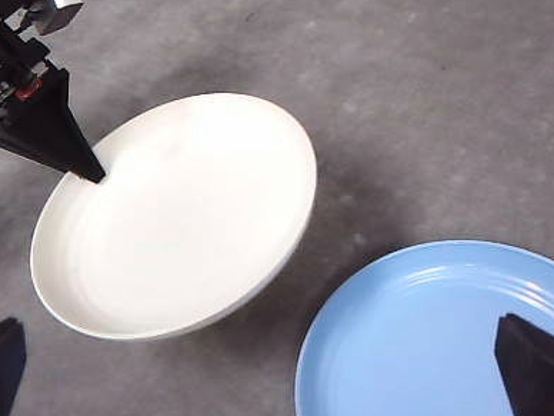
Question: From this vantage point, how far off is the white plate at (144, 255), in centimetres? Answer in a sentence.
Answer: The distance from the camera to the white plate at (144, 255) is 41.9 centimetres.

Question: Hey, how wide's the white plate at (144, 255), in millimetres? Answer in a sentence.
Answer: In reality, the white plate at (144, 255) is 190 millimetres wide.

